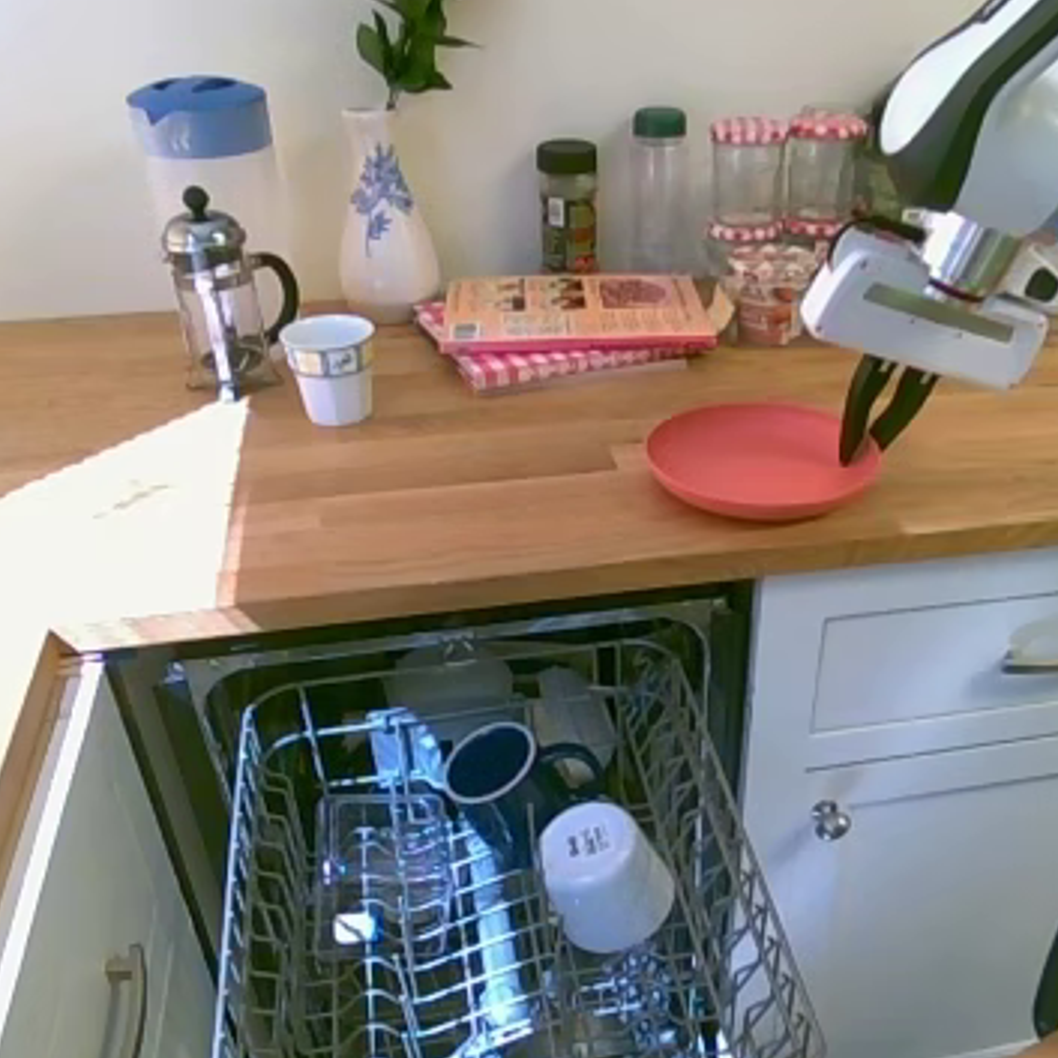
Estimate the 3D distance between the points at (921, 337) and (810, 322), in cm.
9.3
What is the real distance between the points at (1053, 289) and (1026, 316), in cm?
2.8
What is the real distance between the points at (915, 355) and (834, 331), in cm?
7.4
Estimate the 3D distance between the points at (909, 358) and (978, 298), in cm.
6.6
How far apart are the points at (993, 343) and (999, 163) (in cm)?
22.1
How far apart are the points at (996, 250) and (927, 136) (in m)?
0.159
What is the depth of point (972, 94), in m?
0.701
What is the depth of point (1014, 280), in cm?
88.5
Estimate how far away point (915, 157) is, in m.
0.739
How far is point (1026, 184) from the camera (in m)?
0.744
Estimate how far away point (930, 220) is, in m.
0.872
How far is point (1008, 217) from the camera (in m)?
0.767
